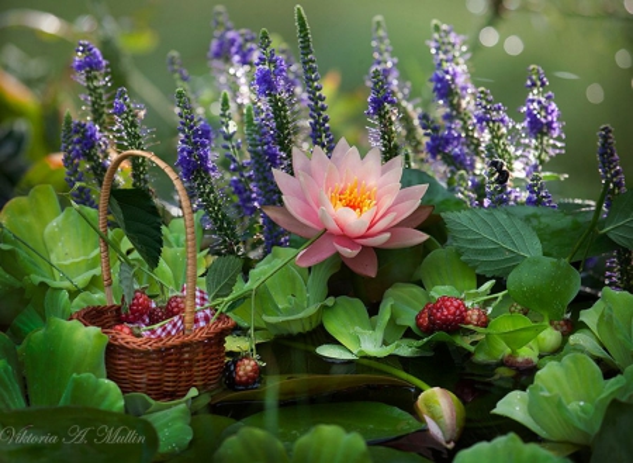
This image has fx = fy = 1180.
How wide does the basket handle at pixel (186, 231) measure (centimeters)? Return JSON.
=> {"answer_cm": 5.2}
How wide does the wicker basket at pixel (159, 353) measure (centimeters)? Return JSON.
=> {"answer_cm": 8.4}
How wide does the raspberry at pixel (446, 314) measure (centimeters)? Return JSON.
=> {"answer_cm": 2.0}
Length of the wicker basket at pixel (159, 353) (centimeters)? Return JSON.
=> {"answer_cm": 13.0}
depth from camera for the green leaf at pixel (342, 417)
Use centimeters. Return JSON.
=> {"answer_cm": 59.9}
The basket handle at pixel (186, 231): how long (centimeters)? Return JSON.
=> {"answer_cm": 9.9}
